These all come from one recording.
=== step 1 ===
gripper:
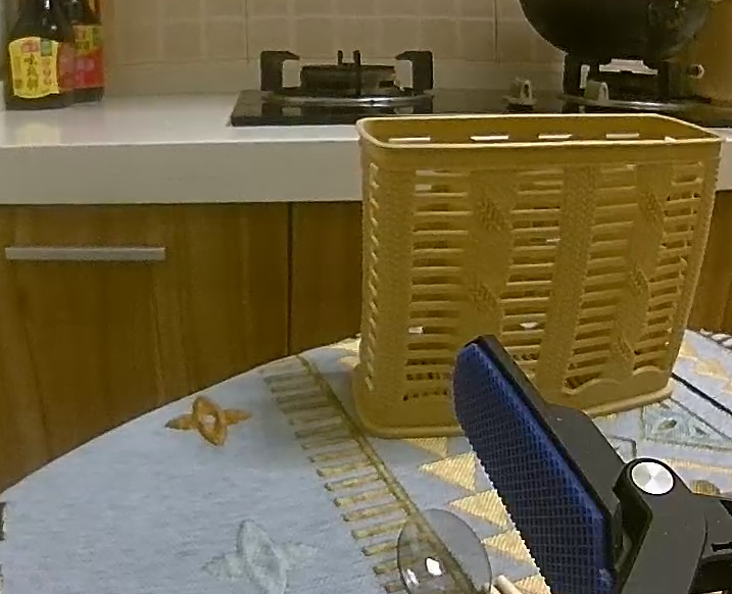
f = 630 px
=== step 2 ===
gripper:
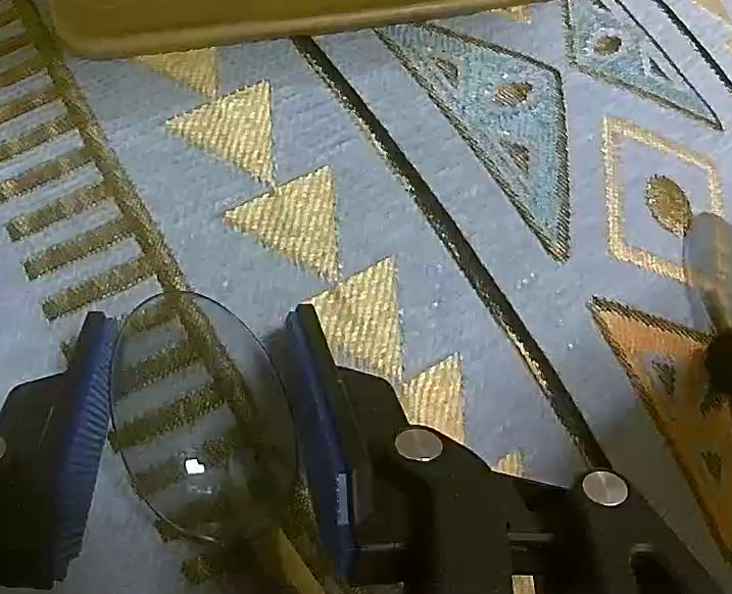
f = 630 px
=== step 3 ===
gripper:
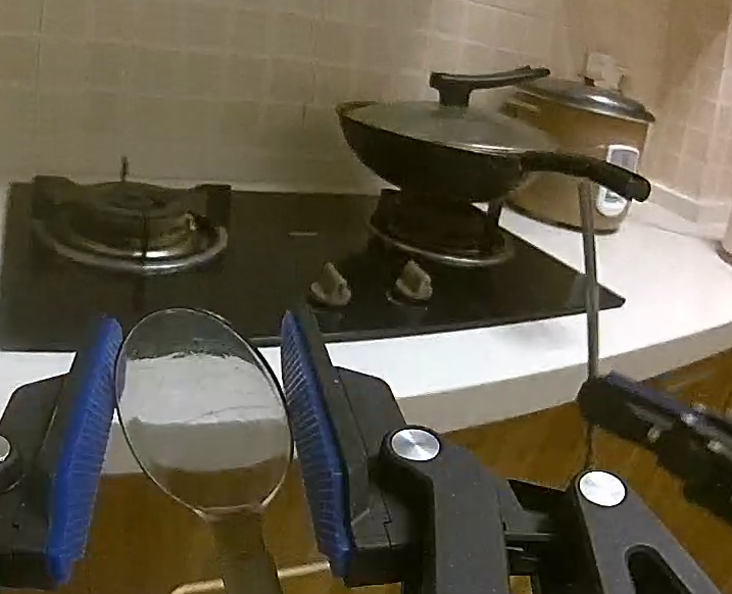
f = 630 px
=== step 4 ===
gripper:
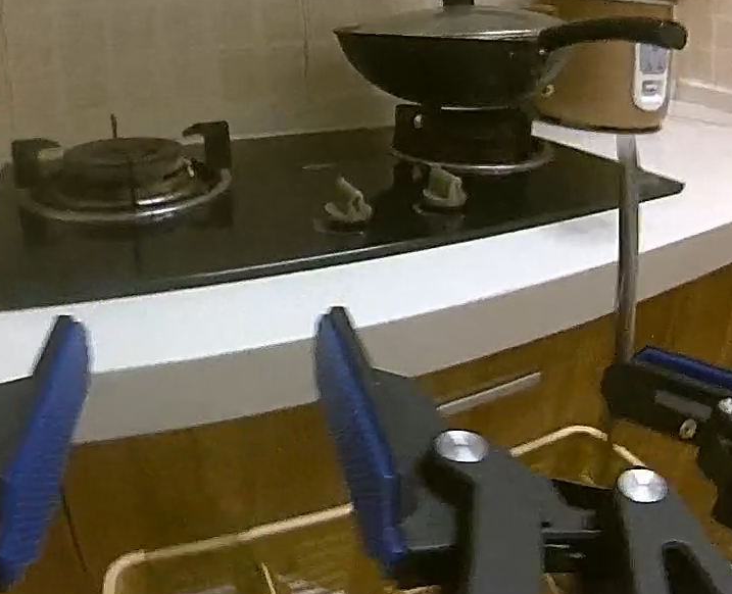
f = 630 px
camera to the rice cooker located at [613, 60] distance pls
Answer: 90.2 centimetres.
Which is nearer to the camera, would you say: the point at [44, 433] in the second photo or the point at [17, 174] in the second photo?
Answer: The point at [44, 433] in the second photo.
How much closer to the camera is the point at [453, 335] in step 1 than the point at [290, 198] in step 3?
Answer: 63.6 centimetres.
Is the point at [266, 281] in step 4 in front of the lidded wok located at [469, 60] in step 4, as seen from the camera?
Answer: Yes.
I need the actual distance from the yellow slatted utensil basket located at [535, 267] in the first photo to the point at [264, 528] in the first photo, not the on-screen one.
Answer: 16.4 centimetres.
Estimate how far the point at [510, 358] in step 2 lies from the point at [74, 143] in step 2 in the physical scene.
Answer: 11.9 centimetres.
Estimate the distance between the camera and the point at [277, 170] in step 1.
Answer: 49.1 centimetres.
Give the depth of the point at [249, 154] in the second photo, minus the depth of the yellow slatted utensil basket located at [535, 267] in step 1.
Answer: -13.8 centimetres.
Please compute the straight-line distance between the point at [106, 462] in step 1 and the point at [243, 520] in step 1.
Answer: 7.8 centimetres.
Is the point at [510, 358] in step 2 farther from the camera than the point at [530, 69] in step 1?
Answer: No.
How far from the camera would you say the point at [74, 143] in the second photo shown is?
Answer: 13.8 centimetres.
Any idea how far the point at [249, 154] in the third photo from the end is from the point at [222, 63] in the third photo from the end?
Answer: 2.8 centimetres.
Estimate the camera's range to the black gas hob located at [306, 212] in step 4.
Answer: 56.5 centimetres.
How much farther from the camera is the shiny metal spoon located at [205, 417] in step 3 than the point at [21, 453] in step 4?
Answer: 3.8 centimetres.
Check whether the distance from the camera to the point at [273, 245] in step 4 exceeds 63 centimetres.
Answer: No.
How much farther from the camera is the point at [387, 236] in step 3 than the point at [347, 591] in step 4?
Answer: 60.4 centimetres.
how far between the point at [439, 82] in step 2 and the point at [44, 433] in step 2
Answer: 13.3 centimetres.
